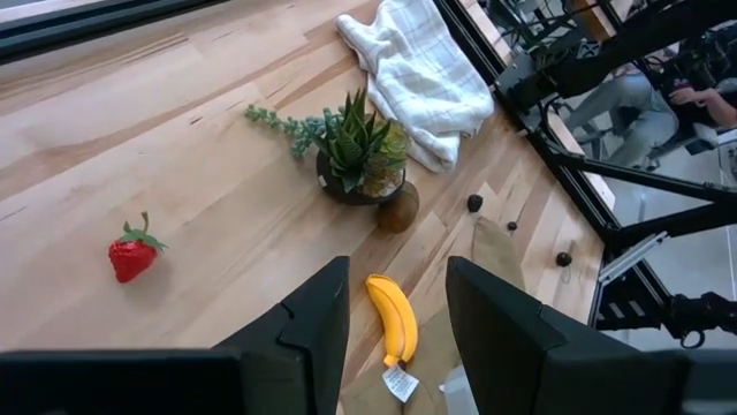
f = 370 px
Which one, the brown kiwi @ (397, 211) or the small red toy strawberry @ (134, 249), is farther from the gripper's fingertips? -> the brown kiwi
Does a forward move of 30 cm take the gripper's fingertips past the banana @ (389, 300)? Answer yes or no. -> yes
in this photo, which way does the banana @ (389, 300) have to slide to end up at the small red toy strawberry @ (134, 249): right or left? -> left
